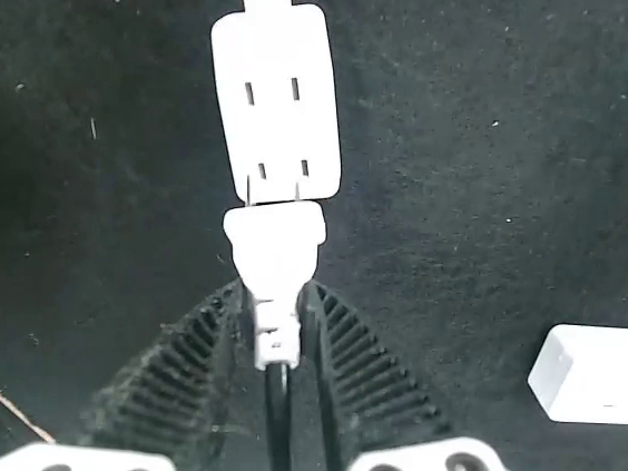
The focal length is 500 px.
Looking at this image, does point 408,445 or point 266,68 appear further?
point 266,68

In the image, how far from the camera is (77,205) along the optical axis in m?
0.167

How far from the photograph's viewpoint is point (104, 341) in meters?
0.195

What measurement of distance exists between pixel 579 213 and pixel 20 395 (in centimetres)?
22.6

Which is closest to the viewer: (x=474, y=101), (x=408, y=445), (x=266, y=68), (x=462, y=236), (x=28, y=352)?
(x=408, y=445)

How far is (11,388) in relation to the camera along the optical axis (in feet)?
0.686

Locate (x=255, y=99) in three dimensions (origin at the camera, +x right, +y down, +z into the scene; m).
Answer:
(-0.015, -0.035, 0.128)

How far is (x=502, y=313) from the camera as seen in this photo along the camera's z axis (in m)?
0.183

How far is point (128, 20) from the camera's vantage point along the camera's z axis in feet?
0.457

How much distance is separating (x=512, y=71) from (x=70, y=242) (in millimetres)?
151

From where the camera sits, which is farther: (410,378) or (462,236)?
(462,236)

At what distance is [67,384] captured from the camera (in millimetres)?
207

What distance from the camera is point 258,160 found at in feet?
0.436

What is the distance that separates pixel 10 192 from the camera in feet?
0.543

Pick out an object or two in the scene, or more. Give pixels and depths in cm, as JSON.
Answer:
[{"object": "plug", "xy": [274, 247], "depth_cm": 13.0}, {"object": "outlet block", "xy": [276, 97], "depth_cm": 12.8}]

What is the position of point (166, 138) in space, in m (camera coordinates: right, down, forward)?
(-0.046, -0.030, 0.155)

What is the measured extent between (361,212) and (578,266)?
76 mm

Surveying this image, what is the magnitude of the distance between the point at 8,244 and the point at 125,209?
46 millimetres
